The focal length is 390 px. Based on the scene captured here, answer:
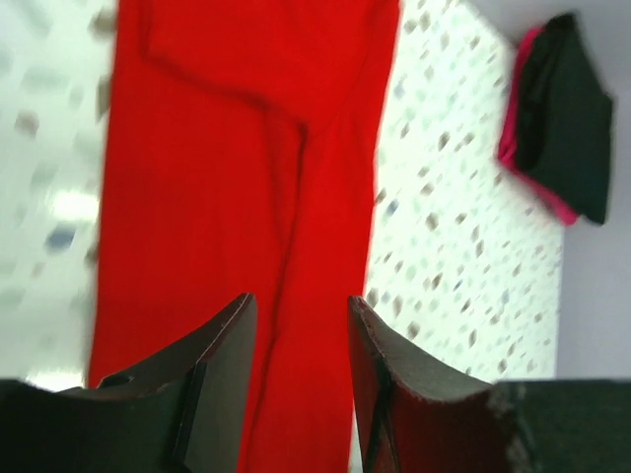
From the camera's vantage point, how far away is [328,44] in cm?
34.0

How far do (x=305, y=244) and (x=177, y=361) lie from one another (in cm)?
23.7

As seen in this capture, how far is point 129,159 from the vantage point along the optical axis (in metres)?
0.239

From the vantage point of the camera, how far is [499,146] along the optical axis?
1.811 feet

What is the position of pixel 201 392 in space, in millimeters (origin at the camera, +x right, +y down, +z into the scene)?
(-24, 30, 75)

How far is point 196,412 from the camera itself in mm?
73

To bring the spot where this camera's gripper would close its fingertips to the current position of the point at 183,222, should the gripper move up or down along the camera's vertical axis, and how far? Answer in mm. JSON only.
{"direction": "up", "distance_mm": 36}

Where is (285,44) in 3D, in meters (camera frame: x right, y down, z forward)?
(-0.030, -0.159, 0.312)

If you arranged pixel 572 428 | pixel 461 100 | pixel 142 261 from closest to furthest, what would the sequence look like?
pixel 572 428 → pixel 142 261 → pixel 461 100

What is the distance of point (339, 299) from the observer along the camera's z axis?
34.3 centimetres

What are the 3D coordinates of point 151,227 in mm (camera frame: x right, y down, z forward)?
(-109, -8, 246)

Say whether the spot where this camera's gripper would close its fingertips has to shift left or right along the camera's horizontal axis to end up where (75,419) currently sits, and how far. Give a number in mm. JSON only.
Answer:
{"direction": "left", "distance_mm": 19}

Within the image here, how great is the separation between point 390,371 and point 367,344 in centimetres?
1.8

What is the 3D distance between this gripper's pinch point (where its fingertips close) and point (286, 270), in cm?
16.1

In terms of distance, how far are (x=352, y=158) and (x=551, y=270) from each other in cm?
50.8

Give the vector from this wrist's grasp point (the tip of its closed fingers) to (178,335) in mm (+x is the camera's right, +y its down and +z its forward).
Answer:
(-88, 40, 108)

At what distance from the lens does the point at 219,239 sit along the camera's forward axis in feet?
0.900

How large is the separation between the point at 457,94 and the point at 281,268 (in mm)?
344

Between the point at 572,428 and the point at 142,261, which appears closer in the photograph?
the point at 572,428

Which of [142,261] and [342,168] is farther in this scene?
[342,168]

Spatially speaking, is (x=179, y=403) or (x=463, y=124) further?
(x=463, y=124)

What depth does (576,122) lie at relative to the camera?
567 millimetres

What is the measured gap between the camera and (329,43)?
341 millimetres

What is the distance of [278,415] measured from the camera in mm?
308

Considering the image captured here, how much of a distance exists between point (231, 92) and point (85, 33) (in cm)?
9.4

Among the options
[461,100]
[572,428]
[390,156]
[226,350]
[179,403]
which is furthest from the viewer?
[461,100]

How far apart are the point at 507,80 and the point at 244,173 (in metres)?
0.483
